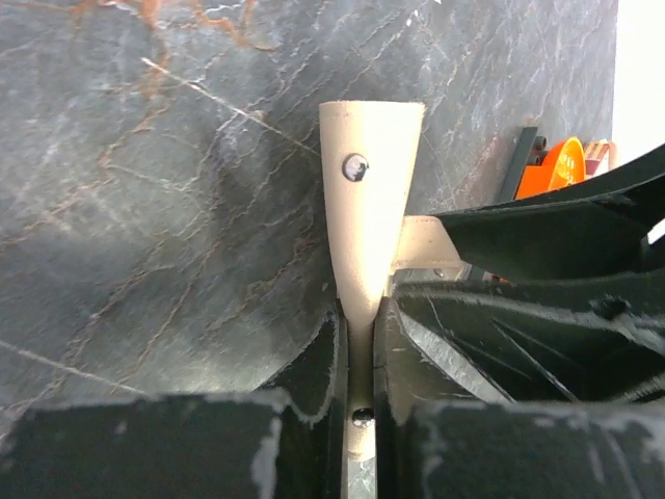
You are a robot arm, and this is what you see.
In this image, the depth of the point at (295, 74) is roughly 5.8 inches.
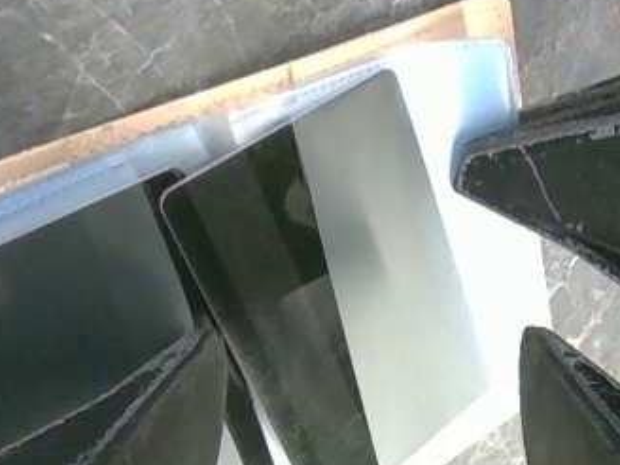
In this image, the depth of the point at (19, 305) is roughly 5.4 inches.
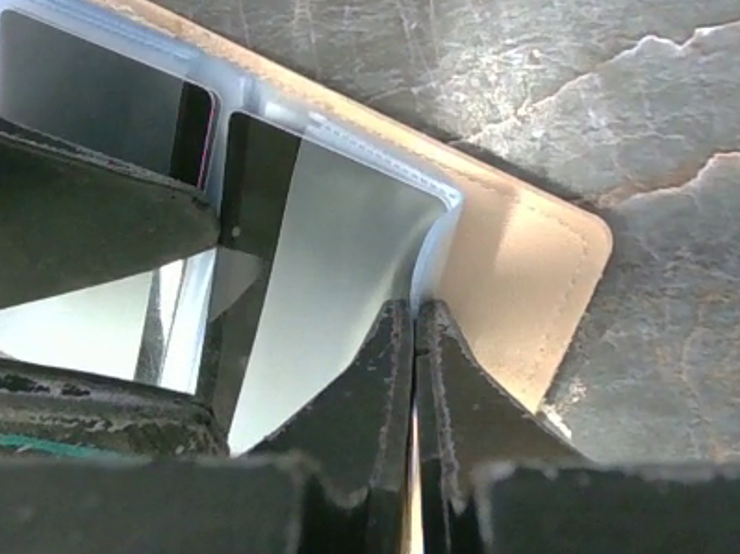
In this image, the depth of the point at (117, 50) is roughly 7.2 inches.
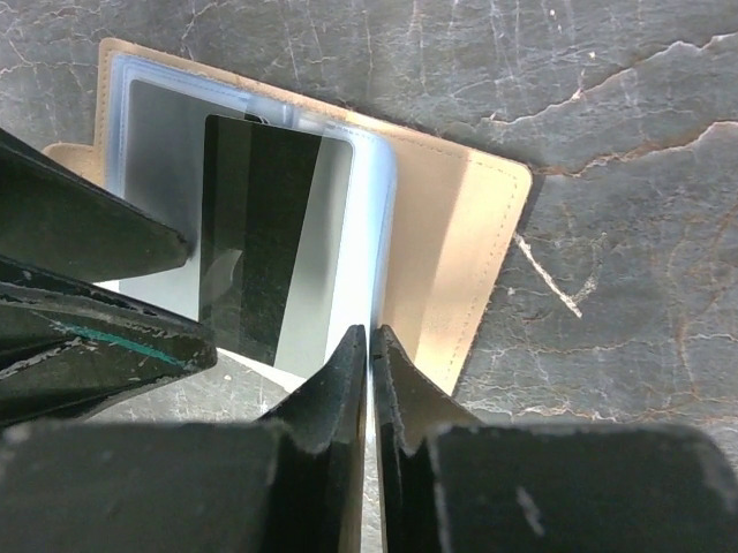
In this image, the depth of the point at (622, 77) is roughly 5.0 inches.
